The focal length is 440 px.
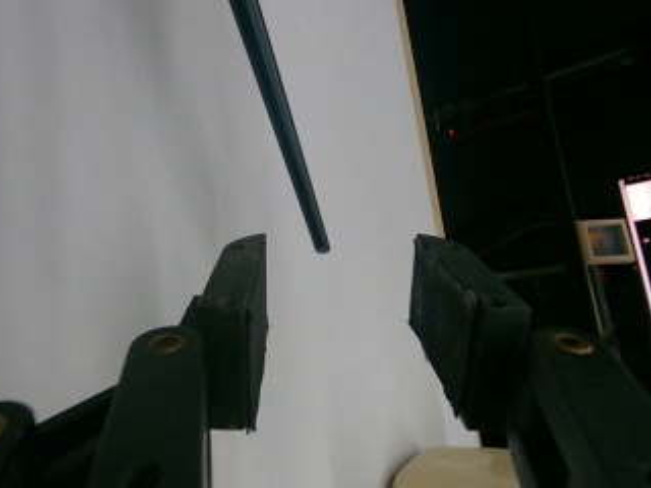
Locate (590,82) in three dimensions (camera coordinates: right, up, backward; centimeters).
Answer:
(104.9, 64.2, -179.9)

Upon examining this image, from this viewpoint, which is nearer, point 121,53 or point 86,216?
point 86,216

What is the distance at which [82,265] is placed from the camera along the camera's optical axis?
143 mm

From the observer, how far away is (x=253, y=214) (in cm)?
22.4

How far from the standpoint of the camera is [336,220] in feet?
0.97

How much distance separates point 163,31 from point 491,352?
19.5cm

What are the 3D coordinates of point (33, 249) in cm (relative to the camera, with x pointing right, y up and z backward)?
(-9.0, -0.2, -13.1)

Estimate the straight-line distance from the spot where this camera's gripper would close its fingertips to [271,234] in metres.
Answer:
0.13

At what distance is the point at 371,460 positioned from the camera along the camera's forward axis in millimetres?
273

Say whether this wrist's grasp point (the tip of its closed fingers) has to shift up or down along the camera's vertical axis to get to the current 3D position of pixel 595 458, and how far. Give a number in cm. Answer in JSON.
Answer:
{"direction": "down", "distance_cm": 1.8}

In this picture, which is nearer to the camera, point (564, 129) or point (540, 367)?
point (540, 367)

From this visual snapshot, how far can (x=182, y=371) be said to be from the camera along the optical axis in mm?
60

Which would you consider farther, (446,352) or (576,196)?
(576,196)

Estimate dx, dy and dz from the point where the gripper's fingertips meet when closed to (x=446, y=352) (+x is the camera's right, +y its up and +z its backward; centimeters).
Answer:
(2.1, -1.5, 2.6)

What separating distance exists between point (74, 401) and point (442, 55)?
1587 millimetres

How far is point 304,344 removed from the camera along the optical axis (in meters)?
0.24

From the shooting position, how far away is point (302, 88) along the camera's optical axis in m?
0.29

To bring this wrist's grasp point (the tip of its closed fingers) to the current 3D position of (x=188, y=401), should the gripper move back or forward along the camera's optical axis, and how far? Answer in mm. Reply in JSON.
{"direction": "back", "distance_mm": 58}

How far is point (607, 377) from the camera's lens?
0.208ft

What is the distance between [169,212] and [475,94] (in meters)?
2.01

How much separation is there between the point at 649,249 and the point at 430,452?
1.46m

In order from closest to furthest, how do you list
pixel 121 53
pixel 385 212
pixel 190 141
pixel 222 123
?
pixel 121 53, pixel 190 141, pixel 222 123, pixel 385 212

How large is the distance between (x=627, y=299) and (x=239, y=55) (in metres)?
1.73

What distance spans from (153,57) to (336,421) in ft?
0.68

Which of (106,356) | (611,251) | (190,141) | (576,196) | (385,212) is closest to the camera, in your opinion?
(106,356)

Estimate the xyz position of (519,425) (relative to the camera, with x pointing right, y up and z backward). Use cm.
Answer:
(3.2, -3.0, -7.5)

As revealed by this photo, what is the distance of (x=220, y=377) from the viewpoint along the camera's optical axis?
7.3 centimetres
